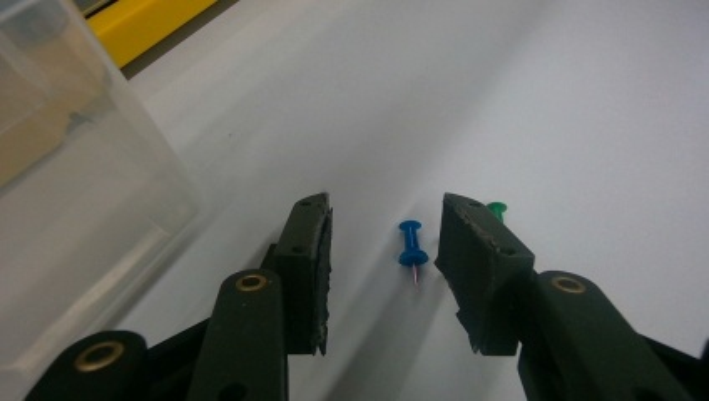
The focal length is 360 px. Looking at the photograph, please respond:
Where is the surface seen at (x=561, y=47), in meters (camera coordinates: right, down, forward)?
(0.095, -0.071, 0.166)

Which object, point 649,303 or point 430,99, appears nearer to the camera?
point 649,303

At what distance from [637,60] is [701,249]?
0.09 meters

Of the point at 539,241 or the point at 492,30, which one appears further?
the point at 492,30

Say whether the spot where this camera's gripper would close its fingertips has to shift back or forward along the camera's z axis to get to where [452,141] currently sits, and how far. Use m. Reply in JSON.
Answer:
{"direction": "forward", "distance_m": 0.027}

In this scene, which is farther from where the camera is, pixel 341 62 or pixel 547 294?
pixel 341 62

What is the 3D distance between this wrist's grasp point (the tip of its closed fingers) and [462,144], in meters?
0.05

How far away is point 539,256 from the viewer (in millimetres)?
119

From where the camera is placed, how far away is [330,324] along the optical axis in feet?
0.36

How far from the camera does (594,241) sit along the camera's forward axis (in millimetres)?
121

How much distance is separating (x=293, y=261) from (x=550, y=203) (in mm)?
100

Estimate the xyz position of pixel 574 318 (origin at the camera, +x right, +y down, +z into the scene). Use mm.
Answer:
(35, 19, 58)

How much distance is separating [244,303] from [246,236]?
6.1 cm

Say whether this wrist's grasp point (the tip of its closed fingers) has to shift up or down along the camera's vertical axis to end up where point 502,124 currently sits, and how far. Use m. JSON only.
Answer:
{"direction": "up", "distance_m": 0.038}

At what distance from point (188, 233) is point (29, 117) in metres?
0.06

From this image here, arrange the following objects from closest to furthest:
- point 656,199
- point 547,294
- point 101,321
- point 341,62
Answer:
1. point 547,294
2. point 101,321
3. point 656,199
4. point 341,62

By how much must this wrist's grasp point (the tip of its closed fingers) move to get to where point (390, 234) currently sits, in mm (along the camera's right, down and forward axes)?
(2, 4, 9)

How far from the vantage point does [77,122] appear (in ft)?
0.44

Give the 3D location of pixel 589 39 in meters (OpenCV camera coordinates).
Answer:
(0.110, -0.076, 0.169)

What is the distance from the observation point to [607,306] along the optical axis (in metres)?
0.06

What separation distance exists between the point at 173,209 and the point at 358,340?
0.08 m

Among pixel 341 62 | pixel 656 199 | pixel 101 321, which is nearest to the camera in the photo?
pixel 101 321

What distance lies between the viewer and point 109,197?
0.13m

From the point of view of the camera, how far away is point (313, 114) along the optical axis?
146mm

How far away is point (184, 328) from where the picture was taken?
0.352 ft

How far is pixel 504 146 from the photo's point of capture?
140 millimetres

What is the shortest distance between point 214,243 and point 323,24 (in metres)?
0.12
